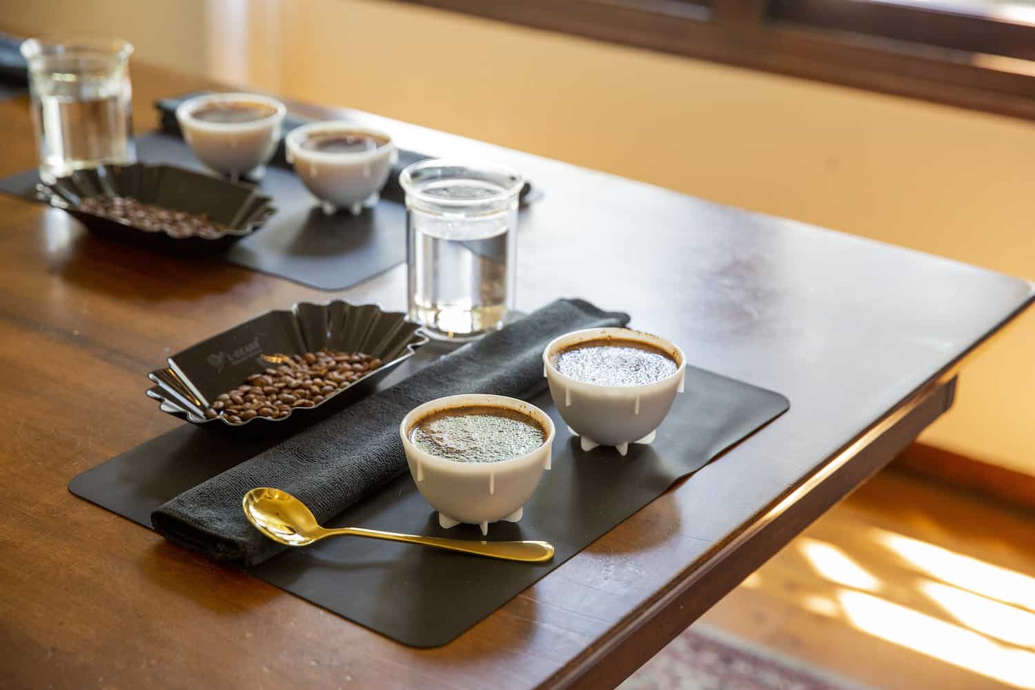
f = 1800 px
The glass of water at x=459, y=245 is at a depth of 118.0 cm.
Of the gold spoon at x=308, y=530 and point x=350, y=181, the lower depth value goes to the gold spoon at x=308, y=530.
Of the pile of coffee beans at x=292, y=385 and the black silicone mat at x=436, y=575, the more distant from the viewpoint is the pile of coffee beans.
